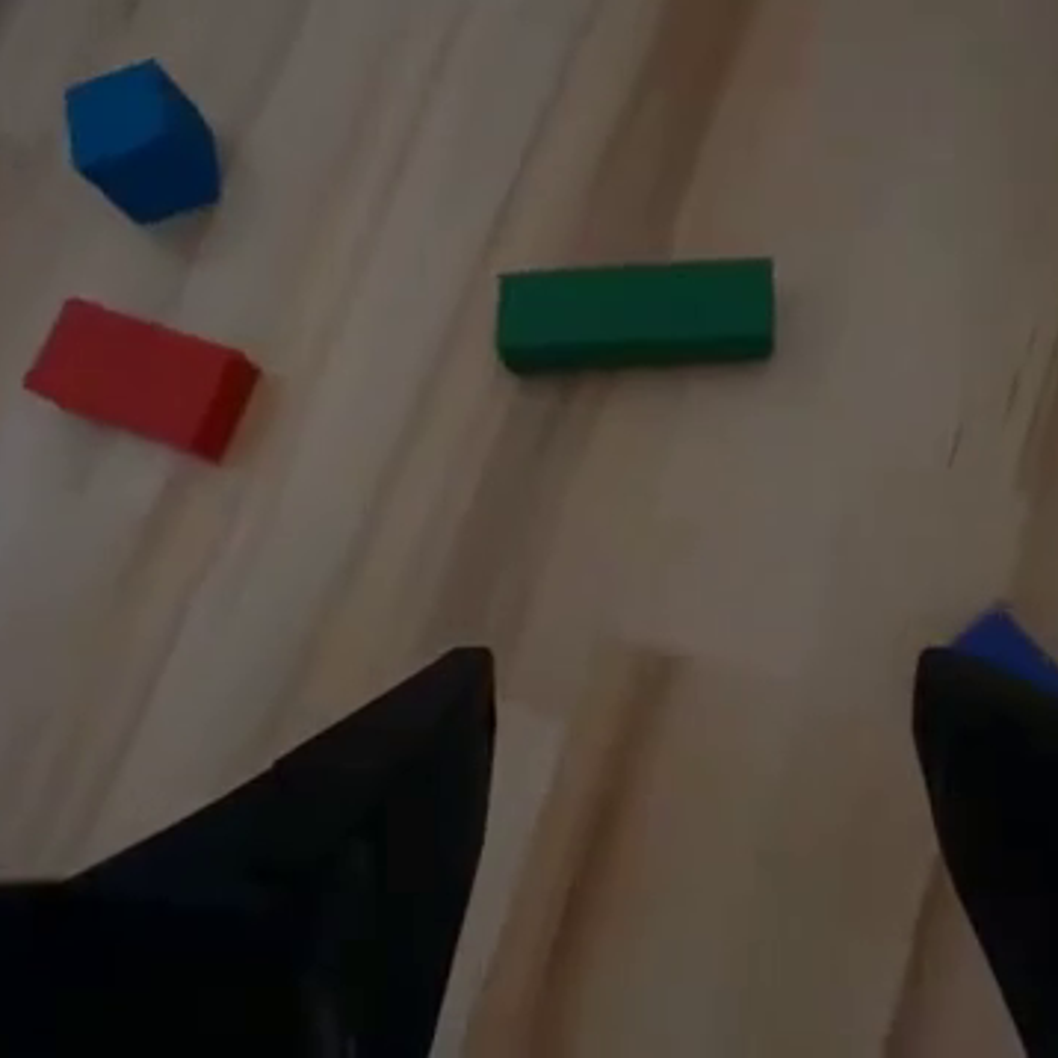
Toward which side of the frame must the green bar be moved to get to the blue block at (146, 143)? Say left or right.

Left

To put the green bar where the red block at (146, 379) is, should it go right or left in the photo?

Left

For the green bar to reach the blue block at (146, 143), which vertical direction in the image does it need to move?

Up

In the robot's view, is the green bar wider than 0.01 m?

Yes

